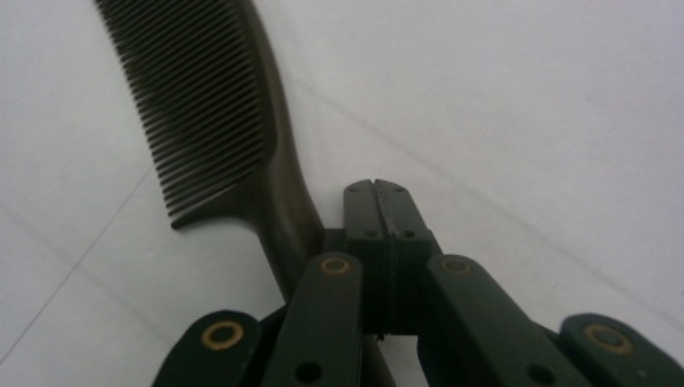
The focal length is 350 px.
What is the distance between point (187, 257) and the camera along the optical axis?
0.378 feet

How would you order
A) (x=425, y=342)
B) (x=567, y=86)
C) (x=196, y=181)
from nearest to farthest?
(x=425, y=342)
(x=196, y=181)
(x=567, y=86)

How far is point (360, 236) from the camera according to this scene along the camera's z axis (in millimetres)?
76

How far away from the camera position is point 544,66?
11.8cm

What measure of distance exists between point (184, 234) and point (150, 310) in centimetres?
2.7

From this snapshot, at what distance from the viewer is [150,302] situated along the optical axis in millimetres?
114

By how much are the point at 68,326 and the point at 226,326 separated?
9.3 centimetres

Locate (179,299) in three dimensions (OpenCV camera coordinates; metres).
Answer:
(-0.053, 0.035, 0.114)

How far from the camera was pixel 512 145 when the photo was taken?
4.53 inches

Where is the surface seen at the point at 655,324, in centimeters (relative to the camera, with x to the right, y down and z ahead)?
(9.5, 4.0, 10.6)

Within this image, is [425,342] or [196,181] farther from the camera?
[196,181]

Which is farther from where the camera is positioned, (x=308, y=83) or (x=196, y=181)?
(x=308, y=83)

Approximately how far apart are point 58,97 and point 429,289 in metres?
0.14

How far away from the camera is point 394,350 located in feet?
0.32

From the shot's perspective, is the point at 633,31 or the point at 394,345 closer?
the point at 394,345

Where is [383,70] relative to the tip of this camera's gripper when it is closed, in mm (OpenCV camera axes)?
(6, -49, 8)

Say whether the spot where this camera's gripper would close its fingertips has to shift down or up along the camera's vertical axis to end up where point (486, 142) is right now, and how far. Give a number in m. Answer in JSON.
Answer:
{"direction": "up", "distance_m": 0.023}

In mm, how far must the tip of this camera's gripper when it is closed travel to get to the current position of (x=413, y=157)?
24

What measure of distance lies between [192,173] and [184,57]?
0.117 ft

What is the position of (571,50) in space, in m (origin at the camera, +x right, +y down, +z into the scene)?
(0.078, -0.048, 0.118)

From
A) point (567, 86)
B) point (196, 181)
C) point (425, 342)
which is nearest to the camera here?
point (425, 342)

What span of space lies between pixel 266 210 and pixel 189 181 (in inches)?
1.00

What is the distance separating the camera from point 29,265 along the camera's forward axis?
0.384 feet

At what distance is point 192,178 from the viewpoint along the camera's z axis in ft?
0.32

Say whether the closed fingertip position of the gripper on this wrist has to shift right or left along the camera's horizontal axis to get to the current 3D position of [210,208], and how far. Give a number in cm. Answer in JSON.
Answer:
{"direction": "left", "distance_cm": 4.6}

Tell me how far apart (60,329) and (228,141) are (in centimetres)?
8.7

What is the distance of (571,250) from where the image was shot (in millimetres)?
110
